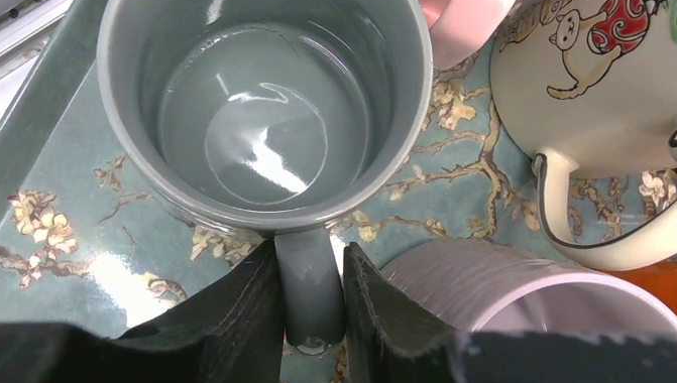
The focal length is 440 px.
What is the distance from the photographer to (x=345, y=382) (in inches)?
7.76

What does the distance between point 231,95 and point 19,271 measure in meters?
0.12

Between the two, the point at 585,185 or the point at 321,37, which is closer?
the point at 321,37

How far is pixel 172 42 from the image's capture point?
0.450 ft

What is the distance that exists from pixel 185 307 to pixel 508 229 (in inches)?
6.83

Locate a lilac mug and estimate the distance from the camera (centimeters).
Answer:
(520,285), 12.5 centimeters

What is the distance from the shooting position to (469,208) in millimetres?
215

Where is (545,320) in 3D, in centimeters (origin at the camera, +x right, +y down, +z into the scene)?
(9.2, 5.8, 19.6)

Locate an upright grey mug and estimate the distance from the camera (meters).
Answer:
(262, 85), 0.154 meters

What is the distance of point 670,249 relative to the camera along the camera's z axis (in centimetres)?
13.5

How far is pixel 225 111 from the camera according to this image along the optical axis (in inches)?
5.98

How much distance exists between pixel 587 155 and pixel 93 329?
0.736 ft

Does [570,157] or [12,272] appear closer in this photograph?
[12,272]

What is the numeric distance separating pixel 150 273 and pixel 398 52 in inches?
5.35

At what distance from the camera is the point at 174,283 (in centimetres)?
18.7

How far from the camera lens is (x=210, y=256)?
0.19m

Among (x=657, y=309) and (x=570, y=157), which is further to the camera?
(x=570, y=157)

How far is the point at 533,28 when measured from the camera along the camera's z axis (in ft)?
0.62

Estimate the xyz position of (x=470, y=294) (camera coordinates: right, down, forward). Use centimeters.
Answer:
(4.1, 3.2, 13.5)

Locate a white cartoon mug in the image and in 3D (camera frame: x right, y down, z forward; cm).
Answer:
[621,85], at (9.8, -3.7, 15.4)
